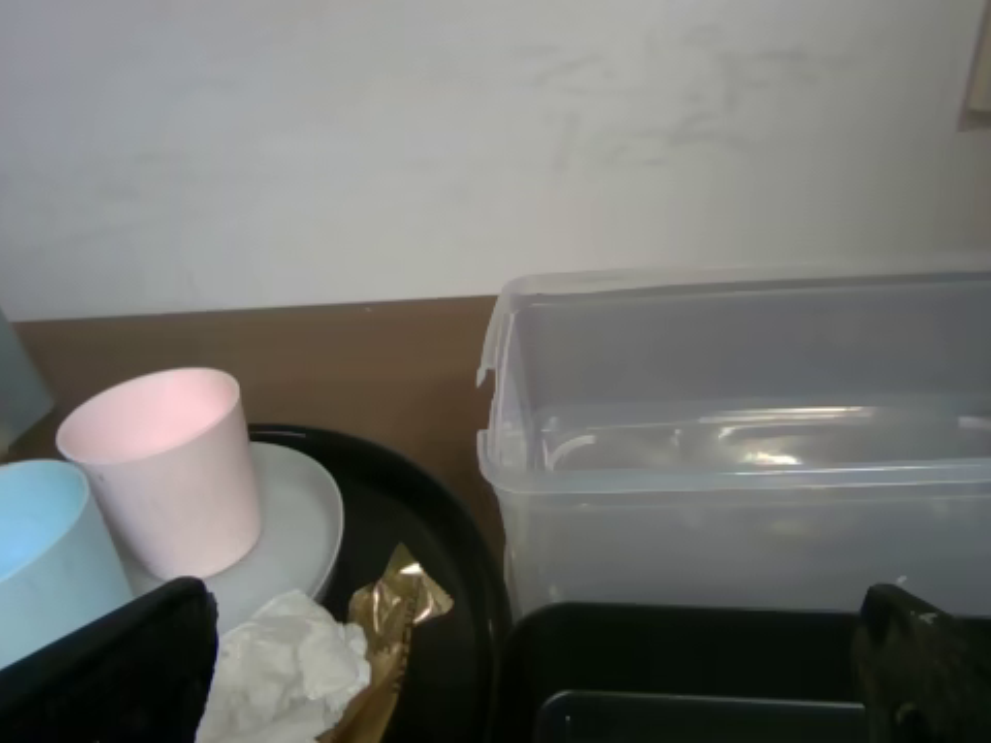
Q1. Would the centre of the photo get closer to the small pale blue cylindrical cup seen at column 11, row 545 if the small pale blue cylindrical cup seen at column 11, row 545 were nudged slightly rightward?
A1. Yes.

Q2. If the camera were level and pointing due north, would the small pale blue cylindrical cup seen at column 11, row 545 be toward the east or west?
A2. West.

